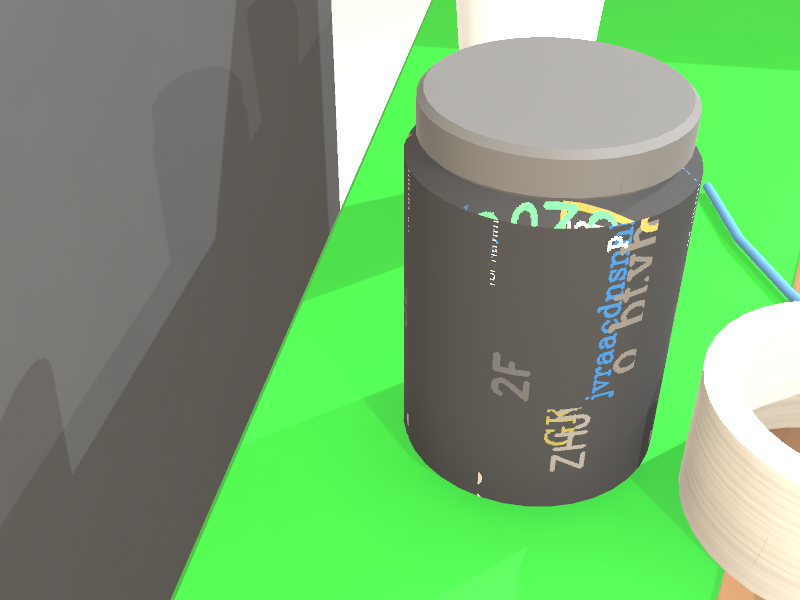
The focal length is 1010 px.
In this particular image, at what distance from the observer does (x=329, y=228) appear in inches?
40.02

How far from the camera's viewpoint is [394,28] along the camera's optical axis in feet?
9.455

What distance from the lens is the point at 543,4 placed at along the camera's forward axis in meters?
0.406

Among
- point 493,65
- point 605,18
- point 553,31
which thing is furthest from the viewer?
point 605,18

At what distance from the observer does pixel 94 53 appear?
0.475m

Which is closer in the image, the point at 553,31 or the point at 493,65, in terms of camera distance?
the point at 493,65

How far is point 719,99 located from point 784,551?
1.185 feet

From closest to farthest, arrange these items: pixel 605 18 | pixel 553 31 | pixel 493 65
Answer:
1. pixel 493 65
2. pixel 553 31
3. pixel 605 18

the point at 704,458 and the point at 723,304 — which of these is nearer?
the point at 704,458

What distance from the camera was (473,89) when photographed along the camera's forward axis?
0.929ft

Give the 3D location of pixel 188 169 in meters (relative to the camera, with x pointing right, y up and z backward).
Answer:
(-0.128, 0.079, -0.612)

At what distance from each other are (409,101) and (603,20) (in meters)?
0.186

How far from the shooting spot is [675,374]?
0.384 m

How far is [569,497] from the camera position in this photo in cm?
32.1

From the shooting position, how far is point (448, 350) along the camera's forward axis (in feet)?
0.984

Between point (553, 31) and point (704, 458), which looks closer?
point (704, 458)

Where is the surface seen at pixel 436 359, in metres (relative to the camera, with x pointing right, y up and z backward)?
(0.011, -0.018, -0.307)

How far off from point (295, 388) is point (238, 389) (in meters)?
0.393

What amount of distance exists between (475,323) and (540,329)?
0.74 inches

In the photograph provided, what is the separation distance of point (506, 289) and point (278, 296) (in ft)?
1.926

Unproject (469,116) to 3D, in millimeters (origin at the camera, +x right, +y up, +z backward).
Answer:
(19, 49, -269)

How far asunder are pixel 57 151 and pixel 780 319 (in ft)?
1.019

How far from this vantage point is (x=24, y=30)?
41.3 cm
